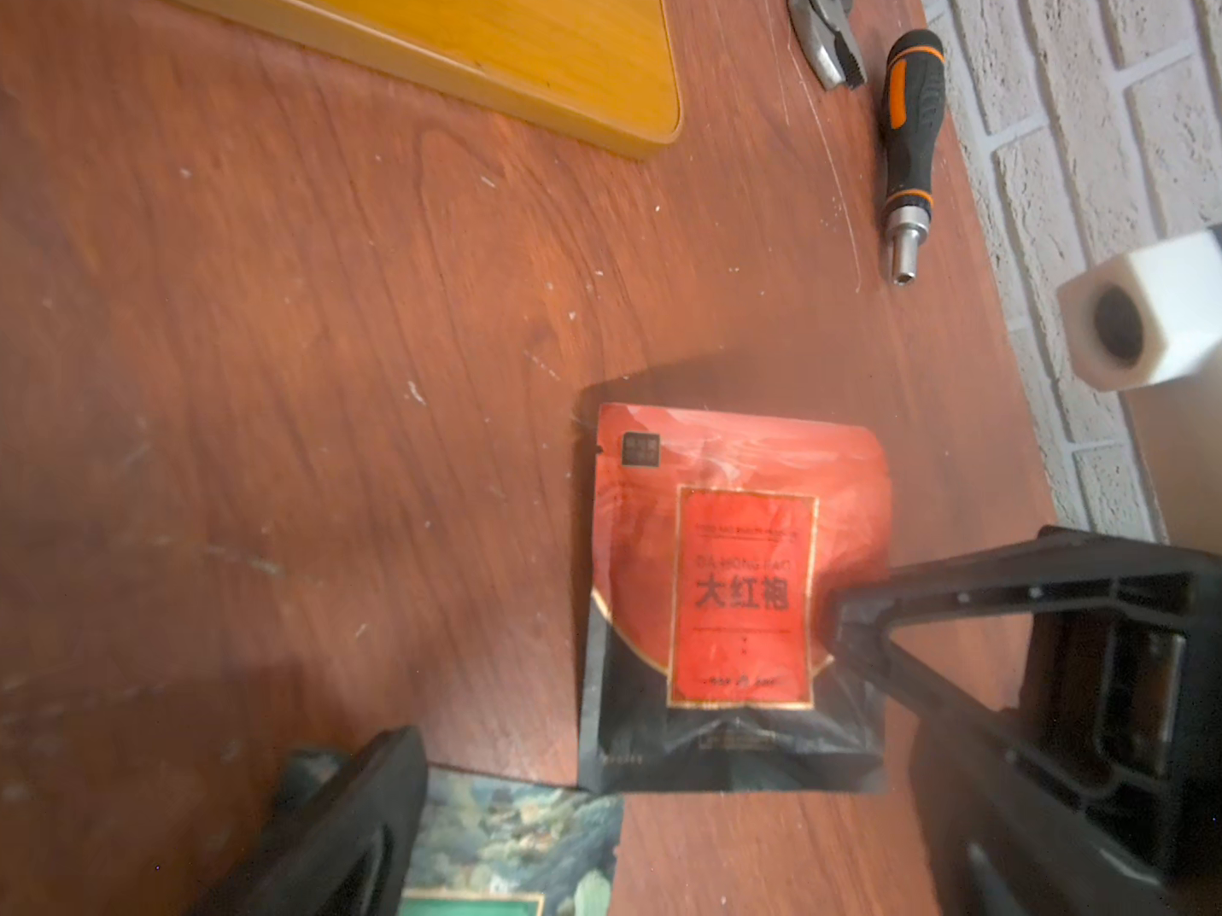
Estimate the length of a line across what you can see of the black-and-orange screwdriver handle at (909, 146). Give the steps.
Real span ≈ 14.6 cm
Endpoints: (895, 281), (923, 29)
Span in the image = √((923 − 895)² + (281 − 29)²) = 254 px
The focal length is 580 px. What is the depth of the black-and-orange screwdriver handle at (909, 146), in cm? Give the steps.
Depth = focal length × real span / span in the image = 580 × 14.6 / 254 = 33.3 cm
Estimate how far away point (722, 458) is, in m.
0.149
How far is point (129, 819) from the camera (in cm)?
8.4
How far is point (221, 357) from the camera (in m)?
0.101
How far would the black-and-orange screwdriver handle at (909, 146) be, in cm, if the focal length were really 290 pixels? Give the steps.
Depth = focal length × real span / span in the image = 290 × 14.6 / 254 = 16.7 cm
